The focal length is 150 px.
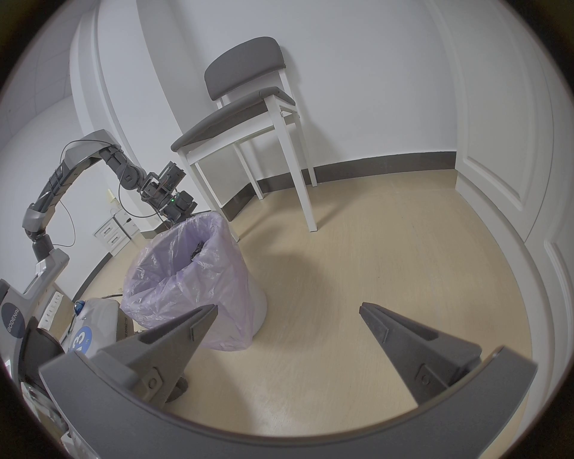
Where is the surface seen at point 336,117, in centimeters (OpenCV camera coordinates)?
(22.5, -50.2, 58.2)

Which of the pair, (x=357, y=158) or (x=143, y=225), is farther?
(x=143, y=225)

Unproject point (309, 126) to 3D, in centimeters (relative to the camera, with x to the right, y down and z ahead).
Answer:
(11.0, -48.7, 64.8)

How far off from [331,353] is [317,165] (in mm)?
769

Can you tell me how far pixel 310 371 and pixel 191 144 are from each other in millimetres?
671

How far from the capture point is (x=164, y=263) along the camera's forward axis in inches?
11.22

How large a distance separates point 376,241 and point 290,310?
292mm

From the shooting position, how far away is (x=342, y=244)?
1.421ft

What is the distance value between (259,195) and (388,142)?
0.73 m

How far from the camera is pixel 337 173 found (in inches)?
29.40

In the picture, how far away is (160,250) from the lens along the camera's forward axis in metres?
0.29

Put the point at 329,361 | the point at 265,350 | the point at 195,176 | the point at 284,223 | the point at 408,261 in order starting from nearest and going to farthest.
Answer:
the point at 329,361 → the point at 265,350 → the point at 408,261 → the point at 195,176 → the point at 284,223

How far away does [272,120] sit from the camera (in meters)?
0.32

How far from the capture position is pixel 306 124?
646 millimetres

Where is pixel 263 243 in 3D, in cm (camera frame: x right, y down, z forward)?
(-8.3, 5.2, 56.5)

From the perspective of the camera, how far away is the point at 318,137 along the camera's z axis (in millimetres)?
669

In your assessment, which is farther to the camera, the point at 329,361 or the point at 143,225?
the point at 143,225

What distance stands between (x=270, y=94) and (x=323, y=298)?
0.48 metres

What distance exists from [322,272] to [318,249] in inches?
3.29

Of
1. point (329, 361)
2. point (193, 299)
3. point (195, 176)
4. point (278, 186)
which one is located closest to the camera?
point (193, 299)

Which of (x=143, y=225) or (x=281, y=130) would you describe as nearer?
(x=281, y=130)

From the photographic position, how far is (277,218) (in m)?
0.67

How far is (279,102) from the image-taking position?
12.91 inches
